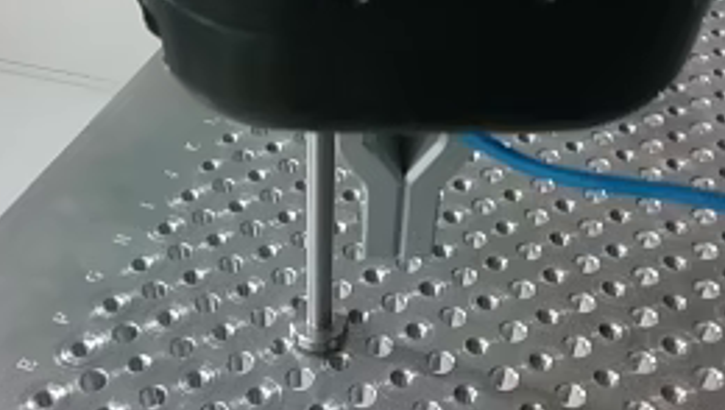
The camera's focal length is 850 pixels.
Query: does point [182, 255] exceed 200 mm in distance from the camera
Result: yes
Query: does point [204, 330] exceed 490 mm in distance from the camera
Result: no
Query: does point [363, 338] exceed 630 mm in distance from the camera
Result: no
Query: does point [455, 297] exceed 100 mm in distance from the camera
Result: yes
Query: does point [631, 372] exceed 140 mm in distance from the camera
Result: yes
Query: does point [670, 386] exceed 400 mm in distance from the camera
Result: no
